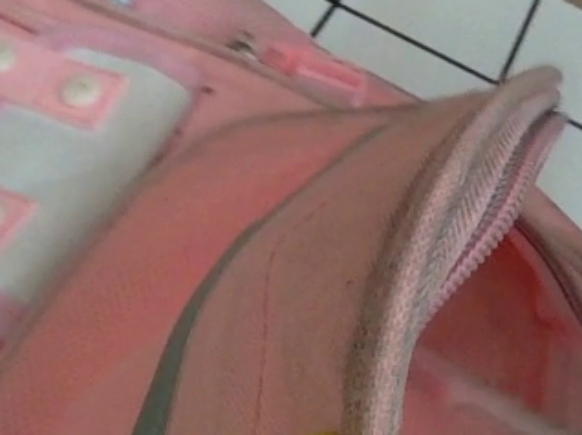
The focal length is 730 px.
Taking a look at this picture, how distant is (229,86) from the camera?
0.296 meters

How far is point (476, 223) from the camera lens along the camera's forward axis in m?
0.109

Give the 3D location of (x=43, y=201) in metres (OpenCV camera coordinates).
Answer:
(-0.085, -0.005, 0.254)

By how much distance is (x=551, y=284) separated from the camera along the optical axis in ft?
0.875

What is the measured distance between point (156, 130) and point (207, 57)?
42 mm

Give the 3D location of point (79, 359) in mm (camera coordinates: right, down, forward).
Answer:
(-60, 40, 210)

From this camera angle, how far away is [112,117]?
0.275 meters

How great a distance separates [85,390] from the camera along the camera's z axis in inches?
8.13

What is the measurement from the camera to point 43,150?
263mm

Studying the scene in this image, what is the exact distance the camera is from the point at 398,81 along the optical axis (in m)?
0.374

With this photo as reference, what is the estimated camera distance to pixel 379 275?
3.76 inches

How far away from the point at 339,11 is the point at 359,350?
1.083ft

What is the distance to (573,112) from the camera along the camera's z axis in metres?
0.386

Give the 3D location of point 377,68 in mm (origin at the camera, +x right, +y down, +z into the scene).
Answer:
(46, -78, 376)
